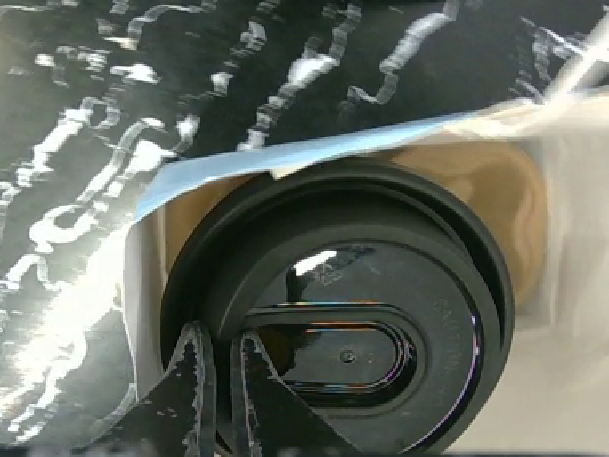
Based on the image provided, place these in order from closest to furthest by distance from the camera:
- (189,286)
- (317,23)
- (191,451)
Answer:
1. (191,451)
2. (189,286)
3. (317,23)

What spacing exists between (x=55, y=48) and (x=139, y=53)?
49 millimetres

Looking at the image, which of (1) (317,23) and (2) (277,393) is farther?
(1) (317,23)

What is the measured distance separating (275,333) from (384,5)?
0.955ft

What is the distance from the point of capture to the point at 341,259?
0.14 metres

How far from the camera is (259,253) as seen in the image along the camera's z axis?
13.9 cm

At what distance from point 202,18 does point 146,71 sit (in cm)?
4.5

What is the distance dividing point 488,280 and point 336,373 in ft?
0.15

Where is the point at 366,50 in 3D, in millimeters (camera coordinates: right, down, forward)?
(36, -107, 387)

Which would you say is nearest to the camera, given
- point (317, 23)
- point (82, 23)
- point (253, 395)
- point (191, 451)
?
point (191, 451)

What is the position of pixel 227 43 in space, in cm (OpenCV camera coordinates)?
(-4.6, -10.9, 37.2)

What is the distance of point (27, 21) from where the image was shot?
1.145ft

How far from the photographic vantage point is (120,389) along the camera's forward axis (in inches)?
15.21

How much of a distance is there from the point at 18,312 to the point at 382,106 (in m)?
0.26

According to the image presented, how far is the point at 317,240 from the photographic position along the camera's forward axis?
0.458 feet

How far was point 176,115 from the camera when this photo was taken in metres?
0.37

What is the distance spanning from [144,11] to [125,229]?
12.8 centimetres

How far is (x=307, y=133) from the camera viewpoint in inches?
15.24

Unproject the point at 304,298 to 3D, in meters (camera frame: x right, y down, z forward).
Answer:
(0.000, 0.016, 0.144)

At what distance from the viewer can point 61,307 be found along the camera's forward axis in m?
0.37

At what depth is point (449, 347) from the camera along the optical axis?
153 mm

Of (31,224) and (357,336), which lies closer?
(357,336)
